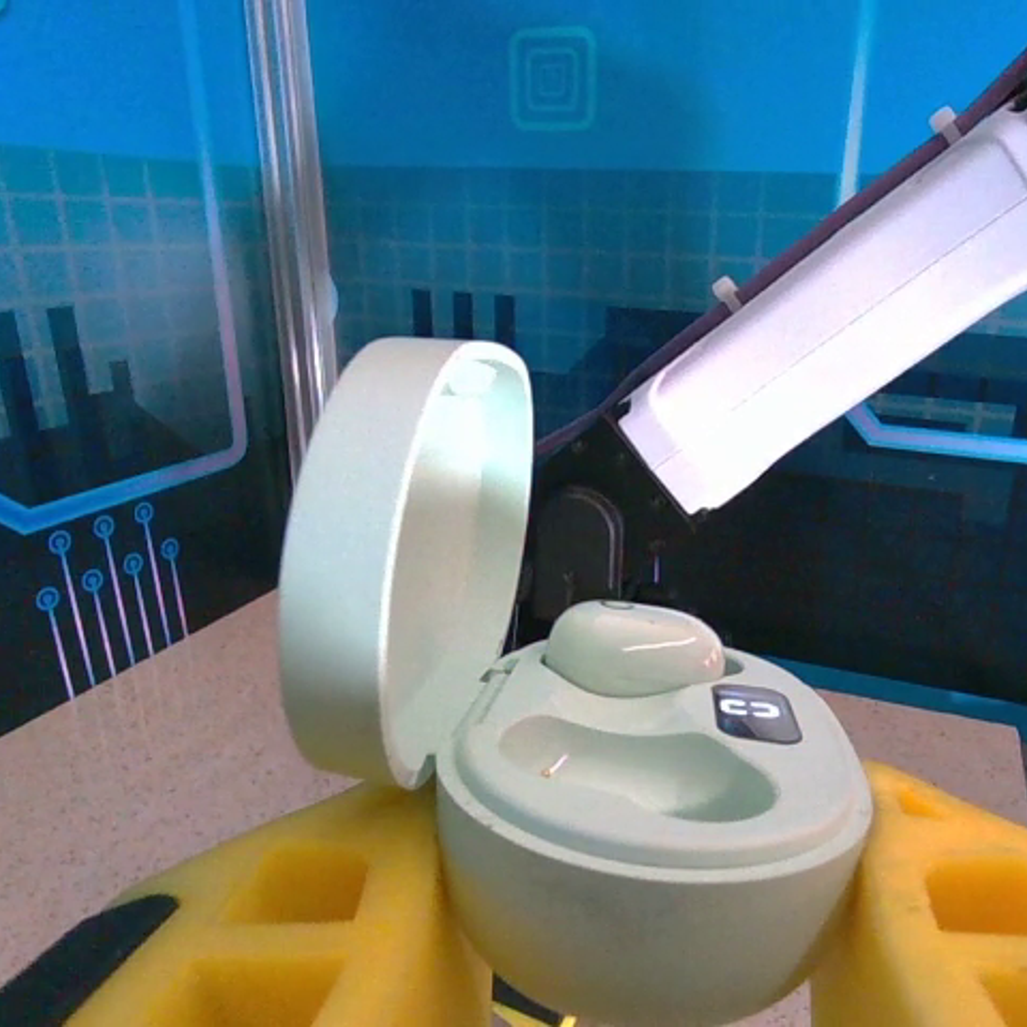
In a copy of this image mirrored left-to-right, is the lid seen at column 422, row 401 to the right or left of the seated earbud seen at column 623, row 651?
right
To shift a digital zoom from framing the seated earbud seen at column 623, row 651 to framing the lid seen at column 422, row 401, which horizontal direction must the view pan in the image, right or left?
left
